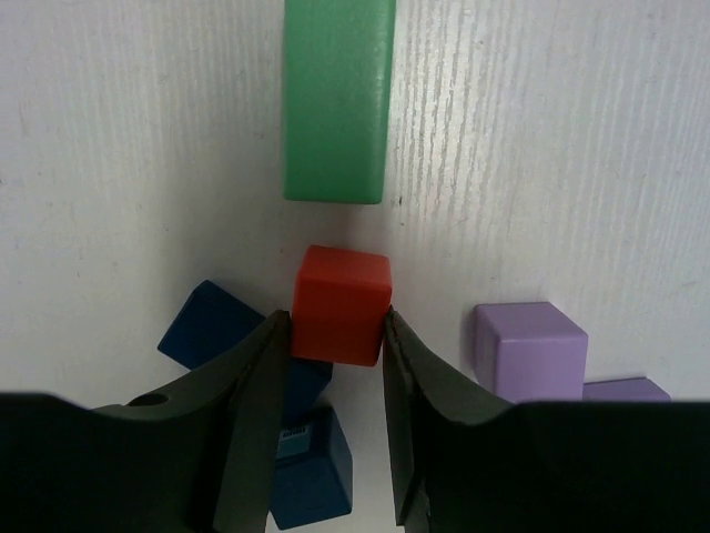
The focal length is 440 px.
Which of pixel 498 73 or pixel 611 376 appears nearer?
pixel 498 73

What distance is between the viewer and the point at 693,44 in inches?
5.58

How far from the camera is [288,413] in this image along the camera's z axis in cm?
16.6

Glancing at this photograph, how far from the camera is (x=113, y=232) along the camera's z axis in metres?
0.161

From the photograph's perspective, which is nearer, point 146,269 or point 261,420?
point 261,420

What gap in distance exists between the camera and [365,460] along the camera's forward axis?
0.189 meters

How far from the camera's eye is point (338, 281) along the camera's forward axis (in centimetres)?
13.4

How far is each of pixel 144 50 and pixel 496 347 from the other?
0.153 metres

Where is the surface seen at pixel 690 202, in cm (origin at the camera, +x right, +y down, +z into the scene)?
(12.2, -2.6, 15.6)

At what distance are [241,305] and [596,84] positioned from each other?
0.485ft

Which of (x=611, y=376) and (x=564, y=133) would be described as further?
(x=611, y=376)

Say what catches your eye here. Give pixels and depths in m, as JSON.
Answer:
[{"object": "green brick", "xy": [338, 100], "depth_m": 0.120}, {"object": "lilac cube", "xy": [530, 350], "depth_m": 0.141}, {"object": "red-orange cube", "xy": [342, 305], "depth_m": 0.136}]

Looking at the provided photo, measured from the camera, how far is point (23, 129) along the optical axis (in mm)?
151

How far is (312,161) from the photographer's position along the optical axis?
0.409ft

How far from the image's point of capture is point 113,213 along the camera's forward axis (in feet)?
0.522

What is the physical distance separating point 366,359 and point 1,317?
0.148 m

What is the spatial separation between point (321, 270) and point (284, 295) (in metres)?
0.035

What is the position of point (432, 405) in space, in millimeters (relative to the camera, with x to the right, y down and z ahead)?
(13, 22, 71)
